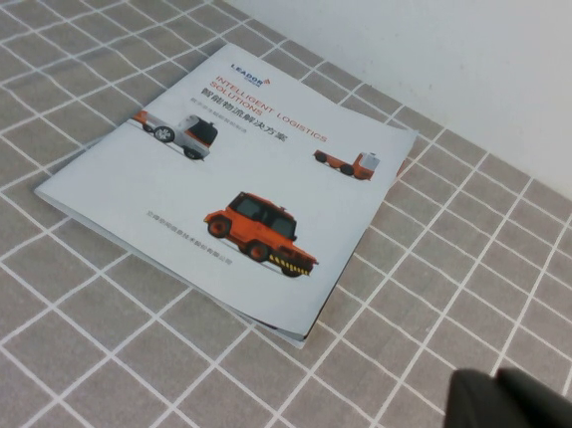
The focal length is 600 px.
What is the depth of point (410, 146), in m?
0.58
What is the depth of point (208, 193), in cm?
46.8
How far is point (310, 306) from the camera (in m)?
0.42
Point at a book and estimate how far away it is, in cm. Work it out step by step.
Location: (243, 183)
Edges: (134, 116), (357, 240)
Span in pixels = √((357 − 134)² + (240 − 116)²) = 255 px
Real span ≈ 21.1 cm
Depth = focal length × real span / span in pixels = 600 × 21.1 / 255 = 49.6 cm
